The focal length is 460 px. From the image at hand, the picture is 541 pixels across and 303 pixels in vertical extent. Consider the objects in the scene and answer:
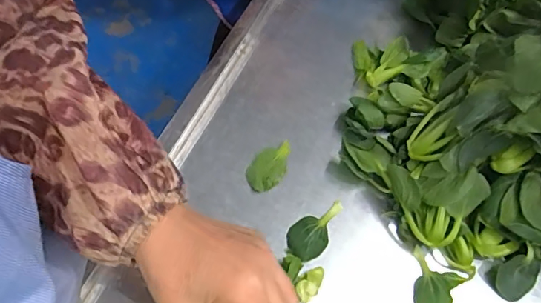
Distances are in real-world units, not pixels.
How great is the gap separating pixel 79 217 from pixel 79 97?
72 millimetres

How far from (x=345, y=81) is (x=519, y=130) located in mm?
200

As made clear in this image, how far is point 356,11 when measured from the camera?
22.91 inches

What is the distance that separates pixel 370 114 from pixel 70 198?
0.303m

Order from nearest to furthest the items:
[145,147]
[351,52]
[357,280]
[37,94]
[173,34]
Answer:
[37,94] → [145,147] → [357,280] → [351,52] → [173,34]

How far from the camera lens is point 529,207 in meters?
0.411

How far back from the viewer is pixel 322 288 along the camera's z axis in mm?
418

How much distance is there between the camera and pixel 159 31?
1.672 meters

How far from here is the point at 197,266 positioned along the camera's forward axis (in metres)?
0.270

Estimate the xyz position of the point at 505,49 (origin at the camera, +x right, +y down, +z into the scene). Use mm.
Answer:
(228, -99, 450)

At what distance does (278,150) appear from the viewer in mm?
471

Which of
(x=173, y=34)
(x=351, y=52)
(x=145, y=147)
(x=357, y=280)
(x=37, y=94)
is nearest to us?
(x=37, y=94)

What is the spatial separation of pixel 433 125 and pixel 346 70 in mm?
138

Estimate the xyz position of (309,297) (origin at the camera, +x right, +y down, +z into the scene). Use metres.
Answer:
(0.035, 0.130, 0.412)

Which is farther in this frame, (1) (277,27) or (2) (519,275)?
(1) (277,27)

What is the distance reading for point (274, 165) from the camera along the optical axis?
1.520 ft

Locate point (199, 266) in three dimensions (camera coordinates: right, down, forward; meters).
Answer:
(-0.041, 0.067, 0.270)

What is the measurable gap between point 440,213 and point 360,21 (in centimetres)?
26.6

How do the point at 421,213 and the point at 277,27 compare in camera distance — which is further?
the point at 277,27

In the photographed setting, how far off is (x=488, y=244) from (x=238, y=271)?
0.278 m

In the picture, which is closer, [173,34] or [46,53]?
[46,53]

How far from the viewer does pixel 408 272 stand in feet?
1.417

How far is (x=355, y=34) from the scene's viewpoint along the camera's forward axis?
0.559 meters
